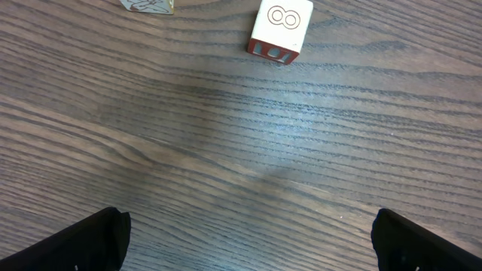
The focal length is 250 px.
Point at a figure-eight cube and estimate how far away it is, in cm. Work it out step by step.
Pixel: (279, 28)
Edges: (255, 20), (305, 35)
Size in pixels = √((305 - 255)² + (35 - 20)²) = 52 px
Actual size ≈ 3.0 cm
Distance from the camera = focal length · actual size / size in pixels = 250 · 3.0 / 52 = 14.4 cm
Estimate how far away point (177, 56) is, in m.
0.168
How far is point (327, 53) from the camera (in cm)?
17.4
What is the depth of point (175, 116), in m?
0.169
